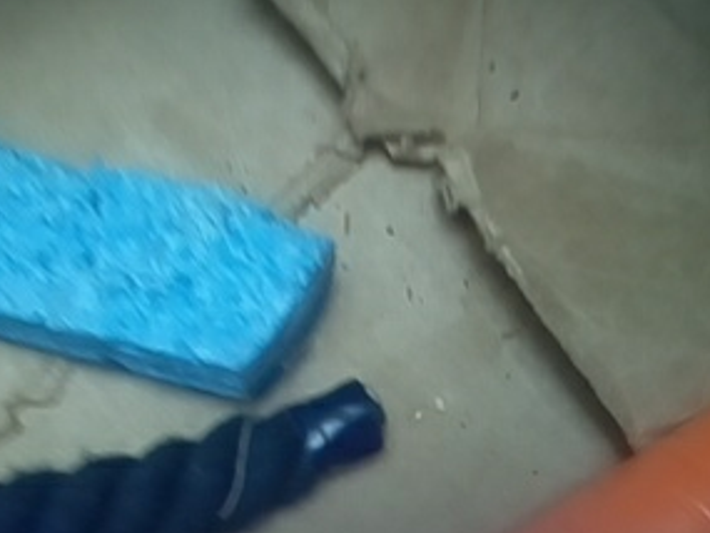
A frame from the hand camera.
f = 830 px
camera range to the spot at 342,222 (mm): 144
3D distance between the blue sponge at 85,257 and the spot at 282,399 (mm): 41
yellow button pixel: Can't see any yellow button
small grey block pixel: Not visible
